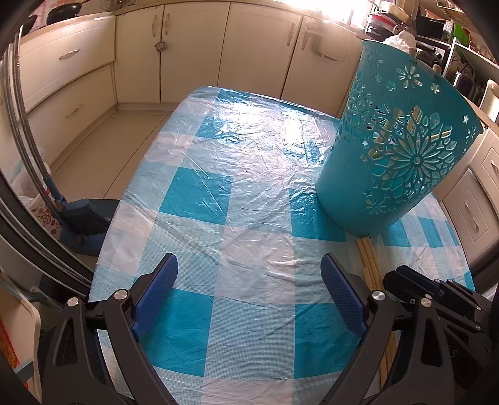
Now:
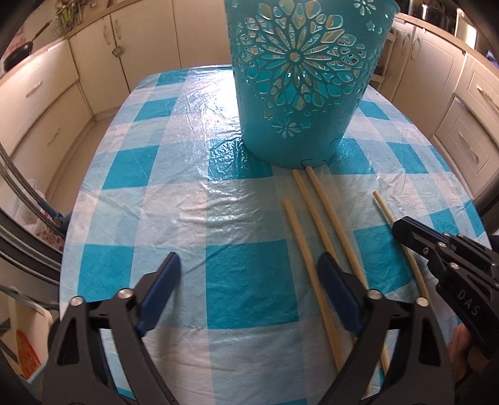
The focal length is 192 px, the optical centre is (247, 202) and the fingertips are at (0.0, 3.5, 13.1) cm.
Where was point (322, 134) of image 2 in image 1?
[394, 215]
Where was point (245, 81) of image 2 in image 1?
[362, 157]
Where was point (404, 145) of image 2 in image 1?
[429, 220]
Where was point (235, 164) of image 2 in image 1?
[315, 223]
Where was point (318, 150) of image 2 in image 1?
[383, 225]
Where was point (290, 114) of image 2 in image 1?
[387, 198]
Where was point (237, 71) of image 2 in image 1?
[354, 143]
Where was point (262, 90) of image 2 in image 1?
[376, 172]
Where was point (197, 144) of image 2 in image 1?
[275, 190]
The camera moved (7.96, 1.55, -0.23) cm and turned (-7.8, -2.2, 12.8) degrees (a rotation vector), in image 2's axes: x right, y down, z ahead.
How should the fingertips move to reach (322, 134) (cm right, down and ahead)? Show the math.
Same point in image 1: (394, 215)
Lens distortion: too large to triangulate
Depth by eye ≈ 12.9 cm
Right of the camera ≈ 5.5 cm
Down from the camera ≈ -5.1 cm
From the fingertips = (right, down, depth) - fingertips = (5.5, -5.1, 12.9) - (0.0, 3.5, 13.1) = (5.5, -8.6, -0.2) cm
Is that point where the fingertips would close? no
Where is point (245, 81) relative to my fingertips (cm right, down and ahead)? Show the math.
Same point in image 1: (362, 157)
Lens distortion: too large to triangulate
Depth by eye ≈ 11.5 cm
Right of the camera ≈ -0.2 cm
Down from the camera ≈ -8.5 cm
From the fingertips = (right, down, depth) - fingertips = (-0.2, -8.5, 11.5) - (0.0, 3.5, 13.1) = (-0.2, -12.0, -1.6) cm
Is that point where the fingertips would close? no
